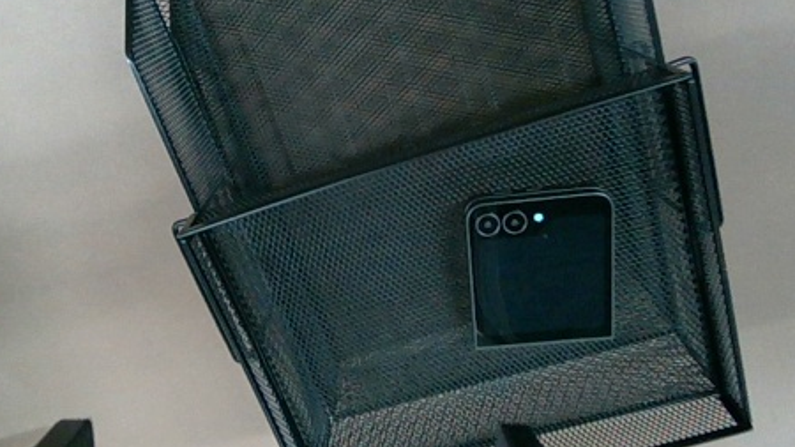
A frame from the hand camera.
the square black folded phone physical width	7.0cm
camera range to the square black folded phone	34.1cm
